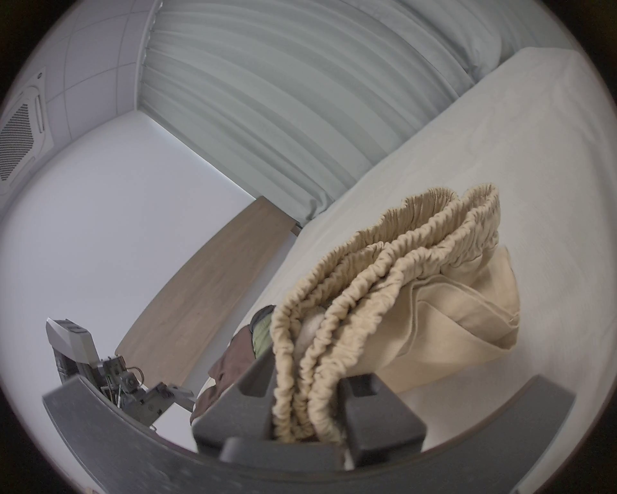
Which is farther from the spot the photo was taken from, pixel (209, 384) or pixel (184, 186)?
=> pixel (184, 186)
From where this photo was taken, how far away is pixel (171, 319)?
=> approx. 69.4 centimeters
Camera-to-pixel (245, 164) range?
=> approx. 117.8 centimeters
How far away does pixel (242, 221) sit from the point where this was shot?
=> approx. 117.3 centimeters
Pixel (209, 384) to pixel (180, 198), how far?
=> approx. 120.2 centimeters
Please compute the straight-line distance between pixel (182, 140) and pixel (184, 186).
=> approx. 56.2 centimeters
